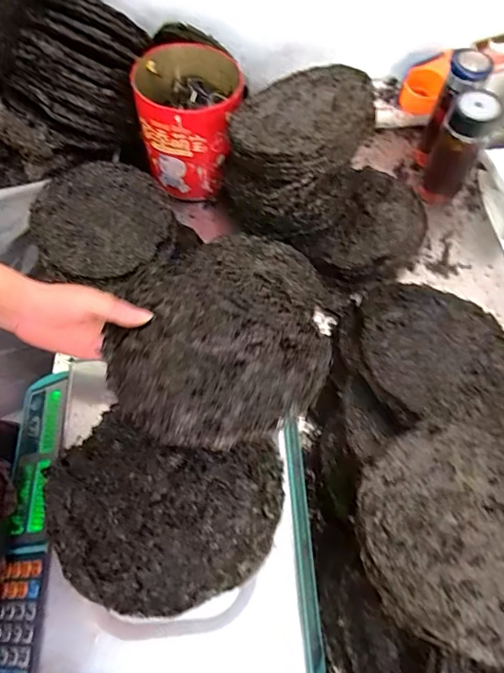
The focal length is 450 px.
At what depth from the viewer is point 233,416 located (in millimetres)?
355

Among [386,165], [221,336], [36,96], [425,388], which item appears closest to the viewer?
[221,336]

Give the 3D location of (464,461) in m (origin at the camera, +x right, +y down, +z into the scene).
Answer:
(0.201, 0.118, 0.427)

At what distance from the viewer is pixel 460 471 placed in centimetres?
42.0

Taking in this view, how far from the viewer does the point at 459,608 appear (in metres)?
0.337

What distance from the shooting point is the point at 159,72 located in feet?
2.406

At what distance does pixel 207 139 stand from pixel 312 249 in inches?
9.36

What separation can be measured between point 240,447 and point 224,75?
2.033 ft

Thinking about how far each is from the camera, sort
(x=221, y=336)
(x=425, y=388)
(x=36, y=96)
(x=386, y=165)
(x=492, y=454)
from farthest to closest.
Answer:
(x=386, y=165), (x=36, y=96), (x=425, y=388), (x=492, y=454), (x=221, y=336)

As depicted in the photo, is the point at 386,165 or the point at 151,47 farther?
the point at 386,165

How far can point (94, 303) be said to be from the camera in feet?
1.291

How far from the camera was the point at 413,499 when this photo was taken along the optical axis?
0.408 meters

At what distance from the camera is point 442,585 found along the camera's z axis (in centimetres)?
35.1

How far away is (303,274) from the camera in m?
0.645

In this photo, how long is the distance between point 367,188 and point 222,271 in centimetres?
42.7

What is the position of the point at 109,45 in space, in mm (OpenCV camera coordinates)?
(-212, -433, 669)

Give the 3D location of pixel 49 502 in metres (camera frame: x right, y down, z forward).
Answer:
(-0.188, 0.154, 0.418)

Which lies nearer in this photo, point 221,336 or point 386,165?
point 221,336

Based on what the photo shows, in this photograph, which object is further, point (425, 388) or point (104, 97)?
point (104, 97)

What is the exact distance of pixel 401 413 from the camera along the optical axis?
0.494 meters

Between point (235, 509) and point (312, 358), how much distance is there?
0.157 metres

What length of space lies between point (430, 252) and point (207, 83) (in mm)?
474

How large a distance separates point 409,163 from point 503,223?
209mm
